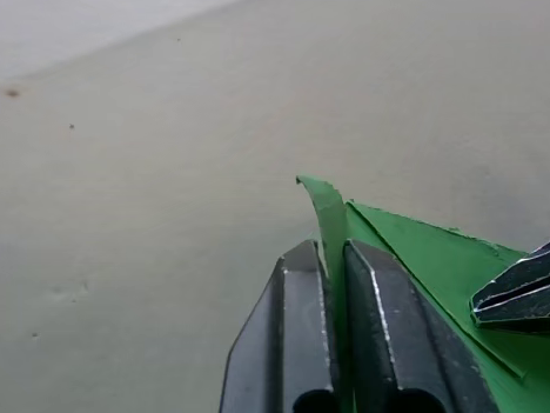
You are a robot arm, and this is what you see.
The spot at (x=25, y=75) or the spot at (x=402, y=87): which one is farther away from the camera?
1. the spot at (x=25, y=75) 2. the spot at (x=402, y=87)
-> 2. the spot at (x=402, y=87)
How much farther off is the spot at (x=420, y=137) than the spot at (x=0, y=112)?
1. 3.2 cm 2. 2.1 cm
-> 1. 3.2 cm
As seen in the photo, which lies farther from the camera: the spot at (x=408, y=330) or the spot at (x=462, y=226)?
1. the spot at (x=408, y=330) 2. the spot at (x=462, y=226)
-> 2. the spot at (x=462, y=226)
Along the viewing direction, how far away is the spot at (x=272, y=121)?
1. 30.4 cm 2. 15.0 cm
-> 2. 15.0 cm
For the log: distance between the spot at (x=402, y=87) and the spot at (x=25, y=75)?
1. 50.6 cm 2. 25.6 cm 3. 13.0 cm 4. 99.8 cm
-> 3. 13.0 cm
